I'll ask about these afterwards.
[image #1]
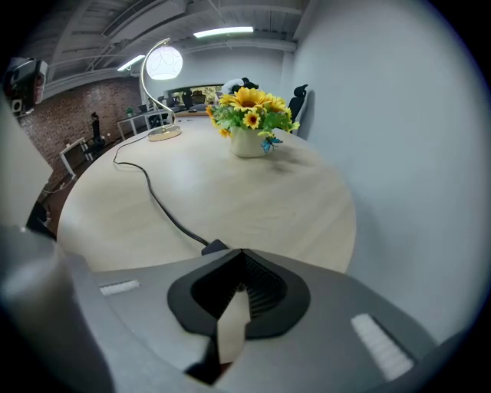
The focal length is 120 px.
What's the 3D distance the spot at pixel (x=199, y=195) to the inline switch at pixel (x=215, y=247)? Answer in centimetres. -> Roughly 9.3 centimetres.
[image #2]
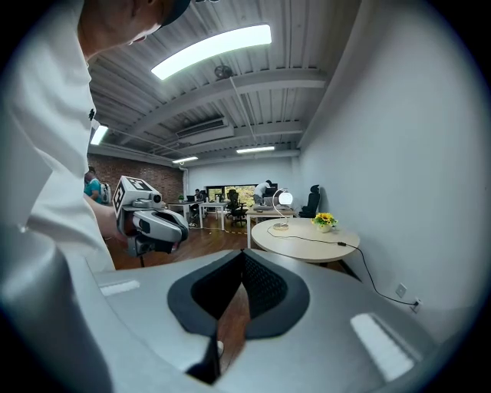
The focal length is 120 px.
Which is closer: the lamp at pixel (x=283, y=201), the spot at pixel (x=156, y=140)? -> The lamp at pixel (x=283, y=201).
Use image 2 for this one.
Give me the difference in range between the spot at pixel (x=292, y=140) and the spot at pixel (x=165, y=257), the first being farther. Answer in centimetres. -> Roughly 244.7 centimetres.
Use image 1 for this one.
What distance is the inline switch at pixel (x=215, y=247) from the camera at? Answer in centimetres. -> Roughly 12.5 centimetres.
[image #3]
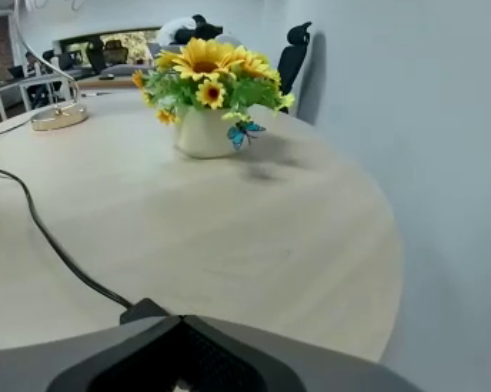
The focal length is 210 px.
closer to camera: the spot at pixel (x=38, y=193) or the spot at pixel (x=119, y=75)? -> The spot at pixel (x=38, y=193).
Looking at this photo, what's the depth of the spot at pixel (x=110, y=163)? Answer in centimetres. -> Roughly 26.0 centimetres.
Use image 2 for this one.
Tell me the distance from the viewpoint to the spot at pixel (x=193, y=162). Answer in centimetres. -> Roughly 472.9 centimetres.
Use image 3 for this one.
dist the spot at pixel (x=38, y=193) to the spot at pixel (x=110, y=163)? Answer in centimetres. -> Roughly 10.6 centimetres.
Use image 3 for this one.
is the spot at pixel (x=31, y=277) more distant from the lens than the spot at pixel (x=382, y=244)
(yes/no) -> No.
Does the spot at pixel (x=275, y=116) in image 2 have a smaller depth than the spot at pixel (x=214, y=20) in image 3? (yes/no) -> Yes.
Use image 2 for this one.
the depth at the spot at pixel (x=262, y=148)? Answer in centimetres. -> Roughly 333.9 centimetres.
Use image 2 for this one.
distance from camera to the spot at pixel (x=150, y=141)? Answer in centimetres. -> Roughly 271.4 centimetres.
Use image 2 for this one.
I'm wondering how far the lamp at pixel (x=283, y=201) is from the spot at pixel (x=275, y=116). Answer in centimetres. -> Roughly 252.9 centimetres.
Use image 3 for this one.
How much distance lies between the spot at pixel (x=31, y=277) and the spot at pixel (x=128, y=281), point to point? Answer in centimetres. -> Roughly 8.2 centimetres.
